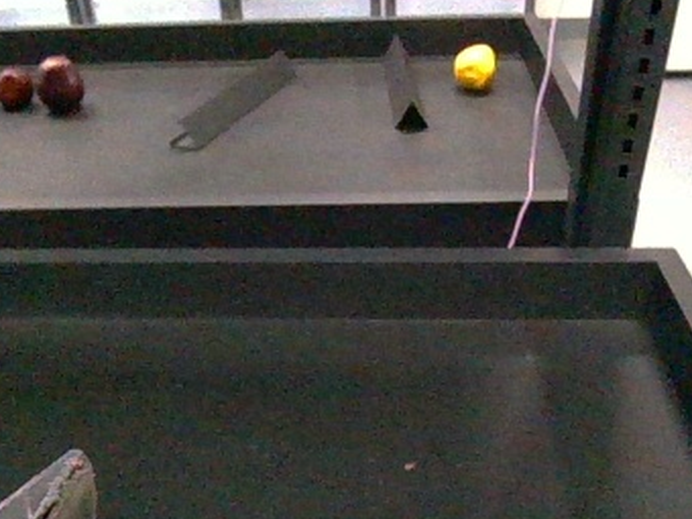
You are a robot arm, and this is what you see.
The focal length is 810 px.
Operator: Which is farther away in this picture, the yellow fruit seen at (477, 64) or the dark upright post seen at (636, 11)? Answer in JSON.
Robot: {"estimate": "yellow fruit"}
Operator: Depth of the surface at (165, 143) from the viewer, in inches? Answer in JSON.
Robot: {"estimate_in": 47.3}
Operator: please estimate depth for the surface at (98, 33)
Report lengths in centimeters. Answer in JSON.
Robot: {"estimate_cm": 151.3}
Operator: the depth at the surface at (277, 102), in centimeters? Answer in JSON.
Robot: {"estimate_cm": 133.8}
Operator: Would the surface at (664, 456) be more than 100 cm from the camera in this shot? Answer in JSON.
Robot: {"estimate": false}
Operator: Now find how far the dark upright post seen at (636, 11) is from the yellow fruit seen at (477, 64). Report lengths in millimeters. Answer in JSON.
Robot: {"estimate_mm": 665}
